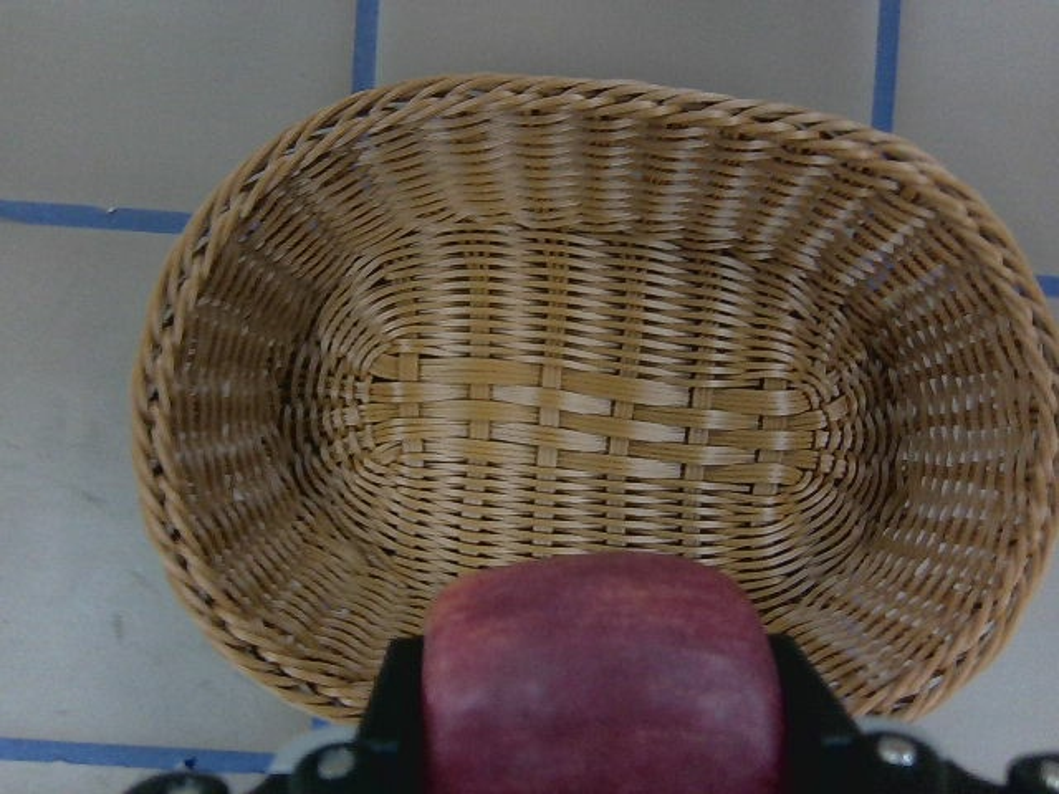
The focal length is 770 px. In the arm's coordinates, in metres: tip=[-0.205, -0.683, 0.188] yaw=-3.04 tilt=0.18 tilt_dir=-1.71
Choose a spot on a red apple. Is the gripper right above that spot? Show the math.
Red apple: at (599, 695)
Where the gripper would land: (589, 673)
Gap right in the picture: about -0.001 m
Gap up in the picture: about 0.004 m
Picture right, in the arm's axes = (cos(yaw), sin(yaw)) = (cos(-3.04), sin(-3.04)) = (-0.995, -0.101)
Picture up, in the arm's axes = (-sin(yaw), cos(yaw)) = (0.101, -0.995)
Move = gap right * picture right + gap up * picture up = -0.001 * (-0.995, -0.101) + 0.004 * (0.101, -0.995) = (0.001, -0.004) m
Target = tip + move = (-0.205, -0.683) + (0.001, -0.004) = (-0.204, -0.687) m
Distance to move = sqrt(0.001^2 + (-0.004)^2) = 0.004 m
Lined up (within 0.02 m)? 0.004 < 0.02, so yes
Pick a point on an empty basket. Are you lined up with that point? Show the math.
Empty basket: at (596, 399)
Where the gripper would land: (589, 673)
Gap right in the picture: about 0.024 m
Gap up in the picture: about 0.068 m
Picture right, in the arm's axes = (cos(yaw), sin(yaw)) = (cos(-3.04), sin(-3.04)) = (-0.995, -0.101)
Picture up, in the arm's axes = (-sin(yaw), cos(yaw)) = (0.101, -0.995)
Move = gap right * picture right + gap up * picture up = 0.024 * (-0.995, -0.101) + 0.068 * (0.101, -0.995) = (-0.017, -0.070) m
Target = tip + move = (-0.205, -0.683) + (-0.017, -0.070) = (-0.222, -0.753) m
Distance to move = sqrt((-0.017)^2 + (-0.070)^2) = 0.072 m
Lined up (within 0.02 m)? 0.072 >= 0.02, so no
